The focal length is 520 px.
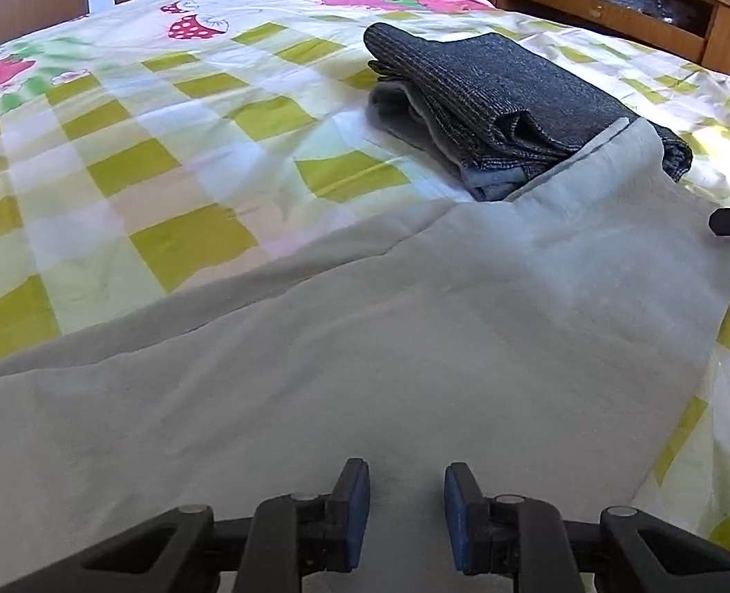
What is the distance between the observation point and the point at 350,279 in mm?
219

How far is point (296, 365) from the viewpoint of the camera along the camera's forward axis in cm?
18.9

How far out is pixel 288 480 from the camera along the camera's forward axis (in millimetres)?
159

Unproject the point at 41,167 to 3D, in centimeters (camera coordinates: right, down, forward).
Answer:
(-24.6, -10.4, 32.8)

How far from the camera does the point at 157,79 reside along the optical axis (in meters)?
0.460

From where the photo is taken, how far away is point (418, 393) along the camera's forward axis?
18.4 cm

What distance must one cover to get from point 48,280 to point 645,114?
55.1cm

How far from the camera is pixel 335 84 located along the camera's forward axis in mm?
426

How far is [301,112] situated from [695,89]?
0.556 metres

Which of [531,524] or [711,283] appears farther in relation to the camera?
[711,283]

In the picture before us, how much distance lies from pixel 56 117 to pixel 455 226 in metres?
0.395

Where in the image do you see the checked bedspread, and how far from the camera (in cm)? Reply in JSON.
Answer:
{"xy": [58, 164], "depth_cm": 33.1}

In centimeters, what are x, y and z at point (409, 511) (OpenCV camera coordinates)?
(1.4, 6.9, 15.6)

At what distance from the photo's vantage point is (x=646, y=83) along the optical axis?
558 mm

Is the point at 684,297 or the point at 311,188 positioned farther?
the point at 311,188

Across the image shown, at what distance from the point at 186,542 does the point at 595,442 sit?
0.154 meters

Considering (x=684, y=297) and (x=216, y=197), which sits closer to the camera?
(x=684, y=297)

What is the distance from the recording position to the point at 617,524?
3.14 inches

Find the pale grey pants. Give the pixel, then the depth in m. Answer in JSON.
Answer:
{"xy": [265, 371], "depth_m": 0.187}

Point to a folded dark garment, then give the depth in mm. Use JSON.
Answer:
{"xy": [500, 95], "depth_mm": 290}
